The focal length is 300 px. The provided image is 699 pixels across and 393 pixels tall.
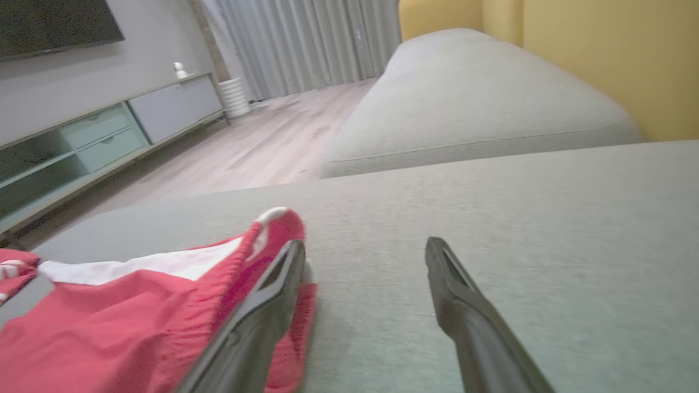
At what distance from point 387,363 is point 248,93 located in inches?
167.60

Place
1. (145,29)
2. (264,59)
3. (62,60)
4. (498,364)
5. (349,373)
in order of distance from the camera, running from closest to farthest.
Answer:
1. (498,364)
2. (349,373)
3. (62,60)
4. (145,29)
5. (264,59)

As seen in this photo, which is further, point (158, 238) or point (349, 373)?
point (158, 238)

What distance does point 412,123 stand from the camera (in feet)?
1.875

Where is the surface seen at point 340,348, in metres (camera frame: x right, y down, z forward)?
(-0.005, 0.085, 0.162)

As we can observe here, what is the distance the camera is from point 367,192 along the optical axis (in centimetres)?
32.2

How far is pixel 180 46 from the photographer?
298.0cm

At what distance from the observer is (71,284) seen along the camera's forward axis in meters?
0.255

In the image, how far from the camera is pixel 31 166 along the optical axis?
1.624 meters

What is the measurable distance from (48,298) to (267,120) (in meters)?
2.640

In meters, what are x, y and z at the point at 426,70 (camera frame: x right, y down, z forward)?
(0.229, -0.372, 0.923)

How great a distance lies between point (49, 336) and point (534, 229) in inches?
14.21

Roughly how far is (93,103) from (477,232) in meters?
2.802

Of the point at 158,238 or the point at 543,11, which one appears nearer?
the point at 158,238

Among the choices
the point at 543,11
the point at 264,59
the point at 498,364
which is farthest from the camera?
the point at 264,59

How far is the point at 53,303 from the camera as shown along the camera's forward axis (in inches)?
10.08

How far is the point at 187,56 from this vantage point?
9.989ft

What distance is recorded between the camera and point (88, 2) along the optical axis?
2129mm

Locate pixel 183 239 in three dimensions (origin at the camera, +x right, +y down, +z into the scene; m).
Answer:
(-0.178, 0.047, 0.327)

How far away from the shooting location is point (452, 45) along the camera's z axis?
1.331m

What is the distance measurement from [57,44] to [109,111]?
20.45 inches

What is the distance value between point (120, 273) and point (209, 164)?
194.8 centimetres

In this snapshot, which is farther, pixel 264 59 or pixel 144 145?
pixel 264 59
